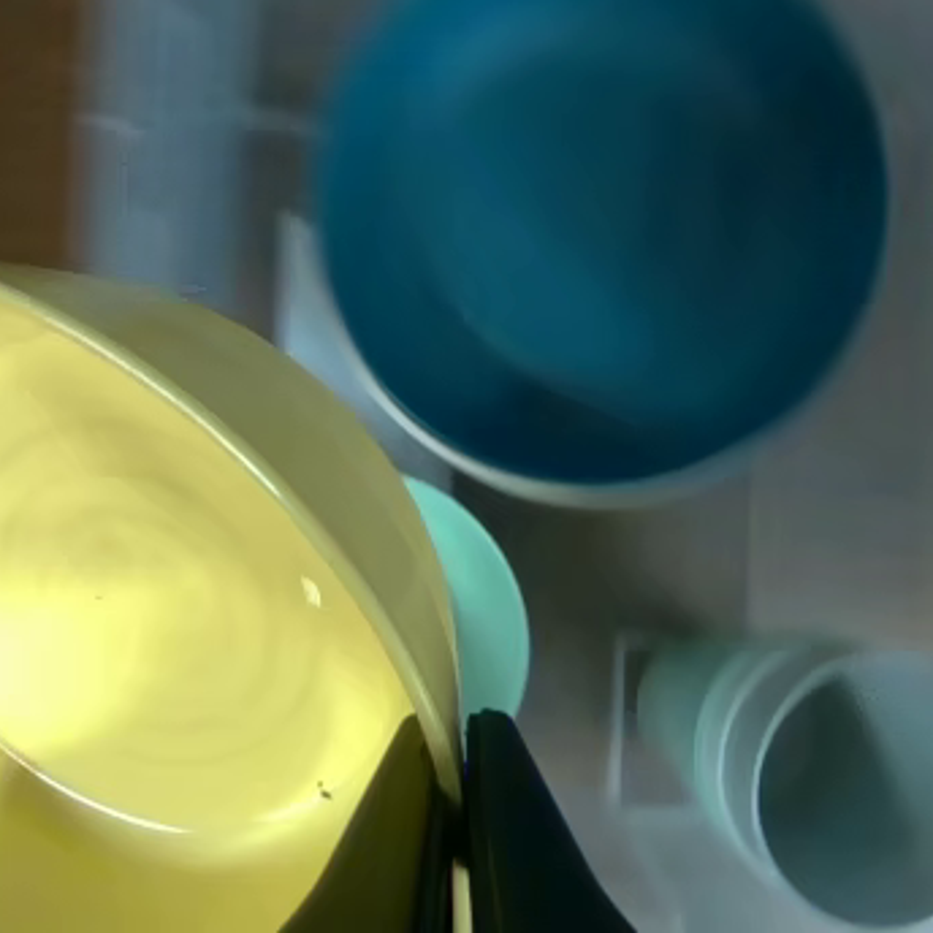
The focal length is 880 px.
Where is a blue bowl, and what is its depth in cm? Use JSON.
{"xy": [606, 164], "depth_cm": 35.0}
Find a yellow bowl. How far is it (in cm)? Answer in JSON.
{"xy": [9, 516], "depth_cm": 13.2}
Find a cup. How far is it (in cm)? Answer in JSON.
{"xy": [768, 701], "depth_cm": 26.2}
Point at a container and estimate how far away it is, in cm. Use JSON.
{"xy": [863, 541], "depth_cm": 39.1}
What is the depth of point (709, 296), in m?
0.35
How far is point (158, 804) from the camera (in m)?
0.14
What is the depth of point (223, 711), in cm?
13.7
